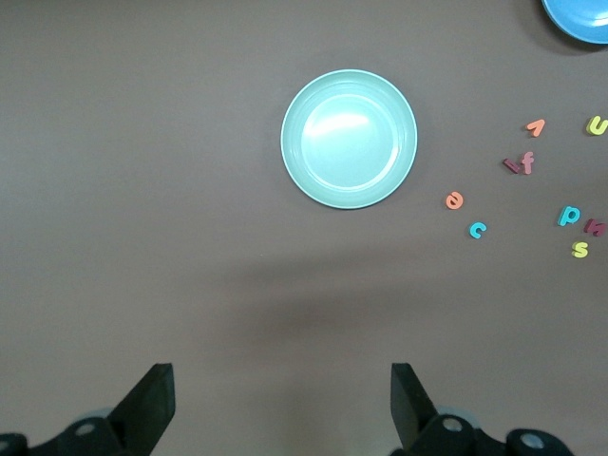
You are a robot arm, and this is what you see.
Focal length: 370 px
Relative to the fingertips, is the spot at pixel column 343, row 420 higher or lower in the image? Lower
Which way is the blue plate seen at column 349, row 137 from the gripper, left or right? Right
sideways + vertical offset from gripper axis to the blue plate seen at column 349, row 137 Right: 7.2 centimeters, up: 16.9 centimeters
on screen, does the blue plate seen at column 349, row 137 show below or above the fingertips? Above
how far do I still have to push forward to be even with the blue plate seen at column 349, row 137 40.2 centimeters
